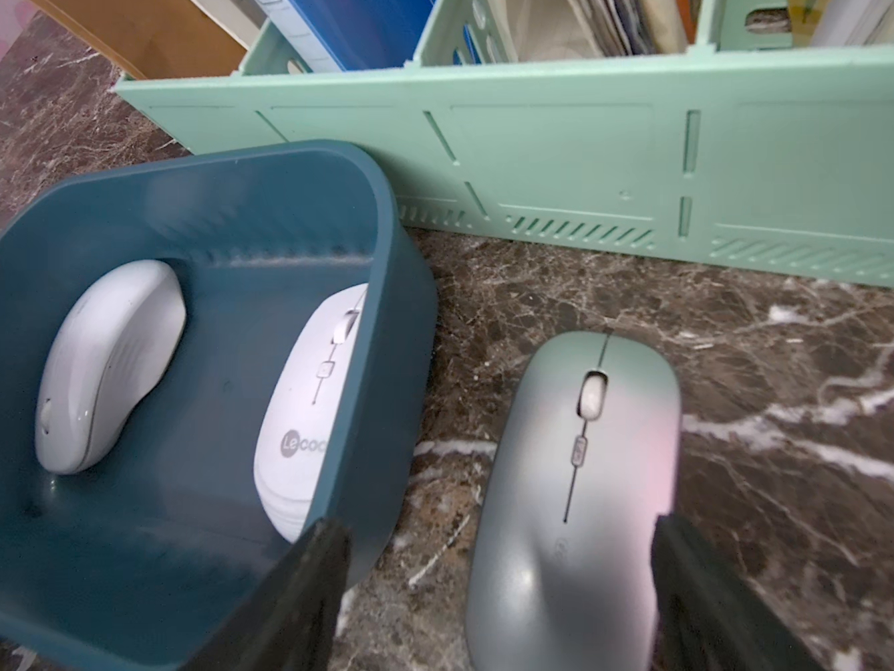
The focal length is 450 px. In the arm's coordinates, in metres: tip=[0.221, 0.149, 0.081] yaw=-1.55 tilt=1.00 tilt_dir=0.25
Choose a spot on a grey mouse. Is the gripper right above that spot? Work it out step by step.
Grey mouse: at (561, 599)
Spot straight below the gripper: (546, 546)
Gap right in the picture ≈ 0.003 m
Gap up in the picture ≈ -0.013 m
Picture right, in the arm's axes = (cos(yaw), sin(yaw)) = (cos(-1.55), sin(-1.55)) = (0.021, -1.000)
Picture up, in the arm's axes = (-sin(yaw), cos(yaw)) = (1.000, 0.021)
Move = gap right × picture right + gap up × picture up = 0.003 × (0.021, -1.000) + (-0.013) × (1.000, 0.021) = (-0.013, -0.003) m
New position = tip + move = (0.221, 0.149) + (-0.013, -0.003) = (0.208, 0.146) m
Length of the move = √((-0.013)² + (-0.003)²) = 0.013 m
Lined up (within 0.02 m)? 0.013 < 0.02, so yes
